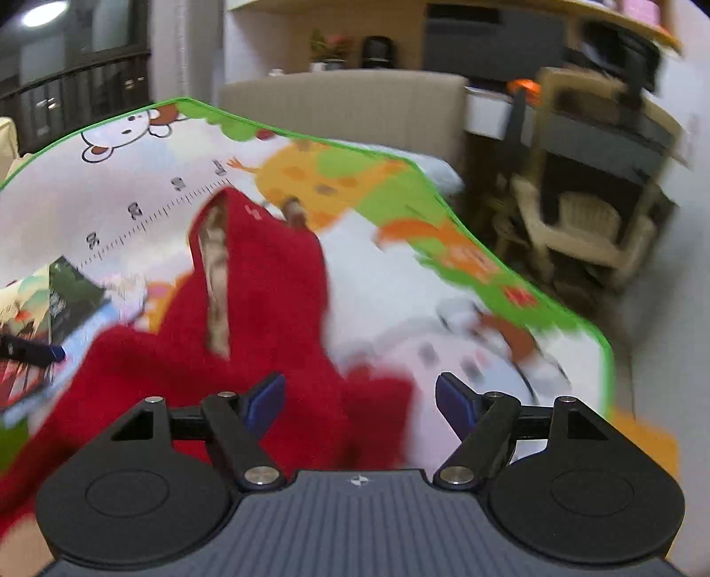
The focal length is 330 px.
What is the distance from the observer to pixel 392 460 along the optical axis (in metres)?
0.197

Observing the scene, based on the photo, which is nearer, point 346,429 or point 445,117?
point 346,429

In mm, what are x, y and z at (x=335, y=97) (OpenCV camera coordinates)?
(-109, -914, 1278)

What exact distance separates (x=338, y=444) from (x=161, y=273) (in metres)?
0.386

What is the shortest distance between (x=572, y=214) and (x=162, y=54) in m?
2.889

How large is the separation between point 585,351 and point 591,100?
670 mm

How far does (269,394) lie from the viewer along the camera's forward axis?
11.2 centimetres

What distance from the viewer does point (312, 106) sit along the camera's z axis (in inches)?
53.05

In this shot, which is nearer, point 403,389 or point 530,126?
point 403,389

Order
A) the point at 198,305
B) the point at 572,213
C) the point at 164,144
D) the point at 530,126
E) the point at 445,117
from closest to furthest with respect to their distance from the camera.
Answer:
1. the point at 198,305
2. the point at 164,144
3. the point at 530,126
4. the point at 572,213
5. the point at 445,117

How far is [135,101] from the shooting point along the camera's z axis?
1.780 m

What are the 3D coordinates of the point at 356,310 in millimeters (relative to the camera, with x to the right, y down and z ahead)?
(-5, 9, 376)

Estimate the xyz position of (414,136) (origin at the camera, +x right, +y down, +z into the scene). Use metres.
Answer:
(0.216, -0.660, 1.195)

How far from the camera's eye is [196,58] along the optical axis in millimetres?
1881

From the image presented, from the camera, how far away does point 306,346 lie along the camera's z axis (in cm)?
26.5

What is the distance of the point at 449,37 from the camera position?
1196 millimetres

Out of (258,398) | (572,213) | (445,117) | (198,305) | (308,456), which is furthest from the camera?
(445,117)

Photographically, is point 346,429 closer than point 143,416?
No

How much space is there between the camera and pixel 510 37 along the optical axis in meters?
1.051

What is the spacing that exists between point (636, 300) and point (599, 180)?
0.789m

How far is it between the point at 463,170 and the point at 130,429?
4.380ft

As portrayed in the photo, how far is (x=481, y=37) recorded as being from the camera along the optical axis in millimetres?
1121

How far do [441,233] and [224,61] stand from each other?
2.623 metres
